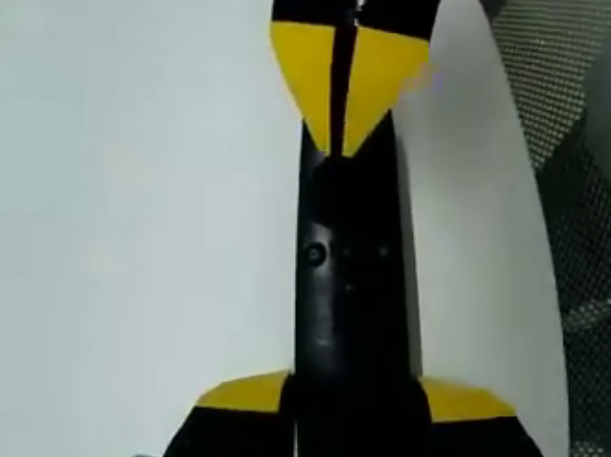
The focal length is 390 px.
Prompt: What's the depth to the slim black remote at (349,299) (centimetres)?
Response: Close to 12.4 cm.

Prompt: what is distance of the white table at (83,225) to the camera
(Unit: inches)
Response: 6.7 in or so.

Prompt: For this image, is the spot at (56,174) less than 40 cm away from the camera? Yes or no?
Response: yes

